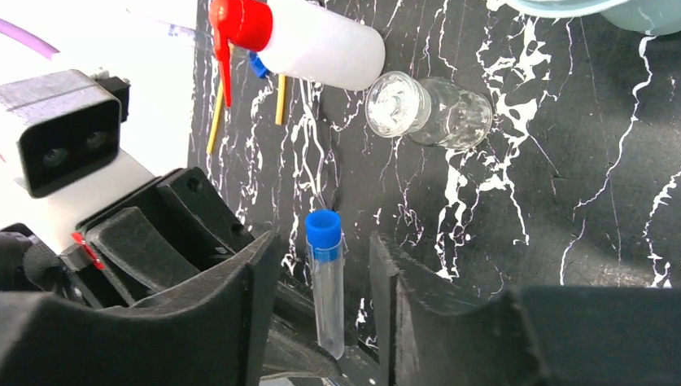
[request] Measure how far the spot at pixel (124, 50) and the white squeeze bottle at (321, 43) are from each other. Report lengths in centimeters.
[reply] about 53.7cm
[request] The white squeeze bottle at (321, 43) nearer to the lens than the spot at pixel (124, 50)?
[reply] yes
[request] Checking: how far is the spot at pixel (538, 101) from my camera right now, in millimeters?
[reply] about 229mm
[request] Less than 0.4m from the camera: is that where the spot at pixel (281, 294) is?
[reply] yes
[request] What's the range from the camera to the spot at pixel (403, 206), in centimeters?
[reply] about 31.3cm
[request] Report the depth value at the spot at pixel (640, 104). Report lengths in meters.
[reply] about 0.191m
